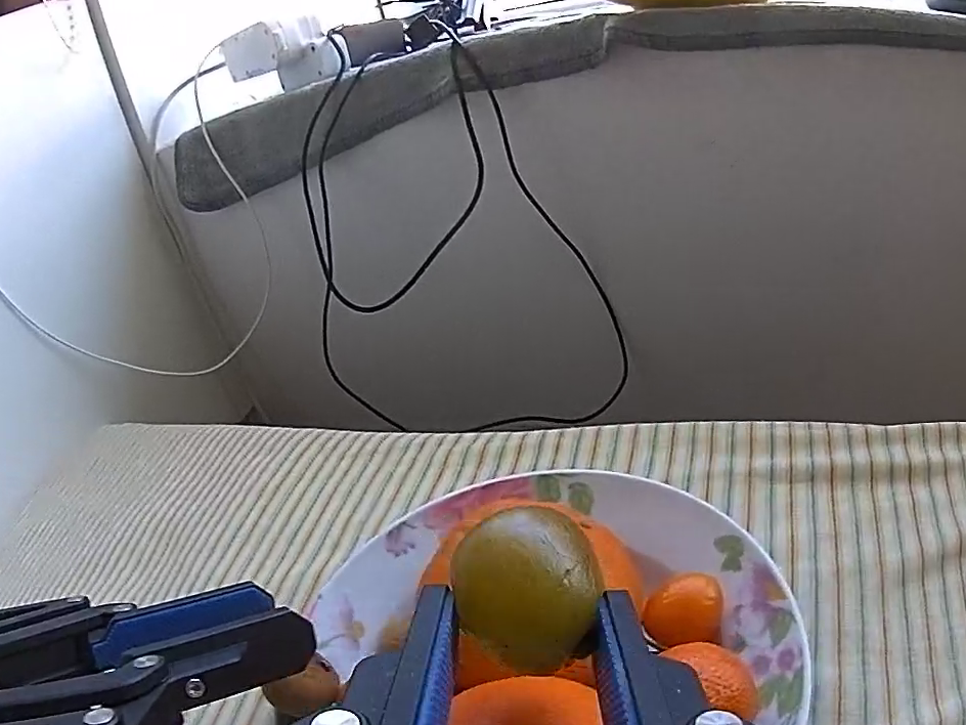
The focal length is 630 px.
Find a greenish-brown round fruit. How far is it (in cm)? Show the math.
Location: (527, 595)
Edges: (511, 508), (545, 672)
Size in the image = √((545 - 511)² + (672 - 508)²) = 167 px
Physical size ≈ 3.2 cm
Depth = focal length × physical size / size in the image = 630 × 3.2 / 167 = 12.1 cm
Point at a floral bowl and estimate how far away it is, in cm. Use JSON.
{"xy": [781, 610], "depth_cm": 18.3}
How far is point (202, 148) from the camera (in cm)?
47.8
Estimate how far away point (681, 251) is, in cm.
43.7
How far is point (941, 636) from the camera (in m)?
0.187
